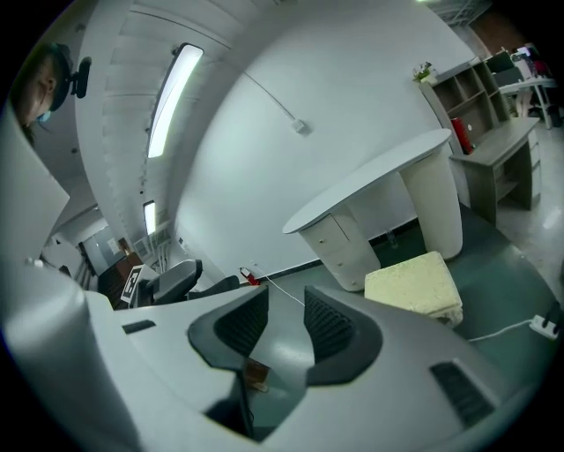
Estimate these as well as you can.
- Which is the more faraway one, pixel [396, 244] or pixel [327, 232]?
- pixel [396, 244]
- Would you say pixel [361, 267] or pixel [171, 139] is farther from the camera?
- pixel [171, 139]
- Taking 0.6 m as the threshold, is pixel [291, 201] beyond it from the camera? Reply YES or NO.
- YES
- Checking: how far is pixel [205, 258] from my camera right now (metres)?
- 2.54 m
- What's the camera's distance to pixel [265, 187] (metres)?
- 1.33 m
